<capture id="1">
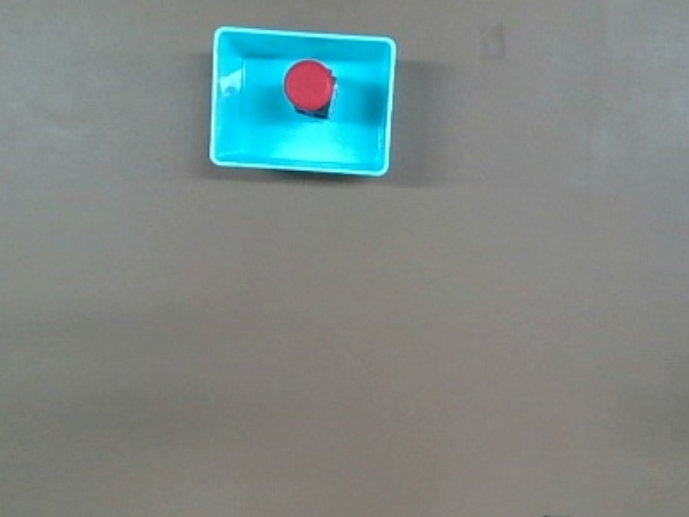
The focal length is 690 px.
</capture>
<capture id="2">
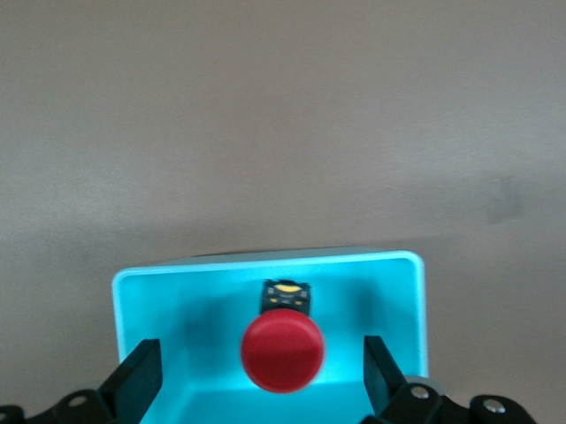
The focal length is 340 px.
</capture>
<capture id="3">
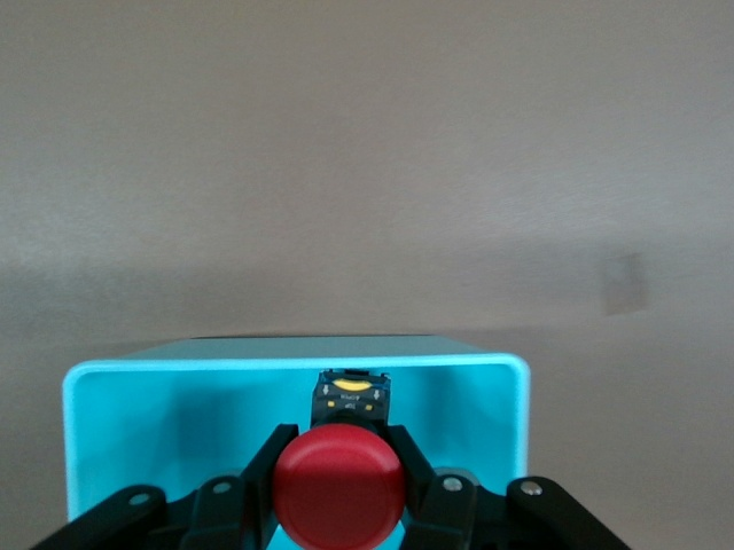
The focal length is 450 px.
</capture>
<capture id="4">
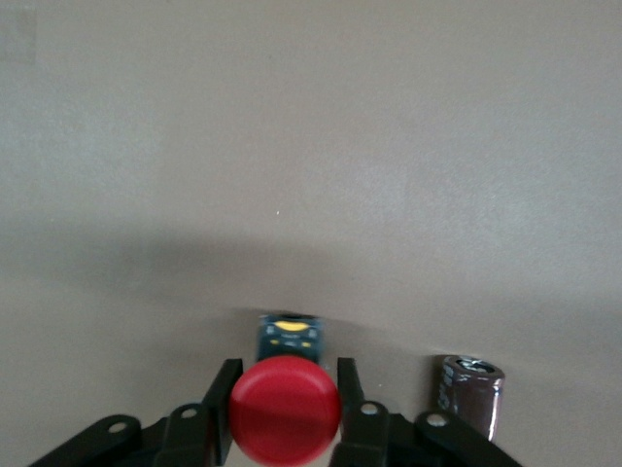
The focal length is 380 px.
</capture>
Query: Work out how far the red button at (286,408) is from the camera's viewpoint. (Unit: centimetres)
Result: Estimated at 12.9 cm.
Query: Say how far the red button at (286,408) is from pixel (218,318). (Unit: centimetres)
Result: I'd say 8.8 cm.
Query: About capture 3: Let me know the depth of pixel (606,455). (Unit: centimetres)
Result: It's about 22.3 cm away.
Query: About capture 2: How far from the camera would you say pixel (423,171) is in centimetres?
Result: Close to 22.2 cm.
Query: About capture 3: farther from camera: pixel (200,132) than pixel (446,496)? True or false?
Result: true
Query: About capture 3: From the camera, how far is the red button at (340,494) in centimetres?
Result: Approximately 11.9 cm.
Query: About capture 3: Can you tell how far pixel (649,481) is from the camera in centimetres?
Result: It's roughly 22.6 cm from the lens.
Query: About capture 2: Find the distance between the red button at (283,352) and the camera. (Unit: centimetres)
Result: Somewhere near 14.7 cm.
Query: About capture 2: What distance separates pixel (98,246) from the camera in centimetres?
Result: Pixel (98,246) sits about 22.3 cm away.
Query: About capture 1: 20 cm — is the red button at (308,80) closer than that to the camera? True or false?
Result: false
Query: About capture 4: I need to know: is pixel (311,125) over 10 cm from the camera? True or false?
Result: true
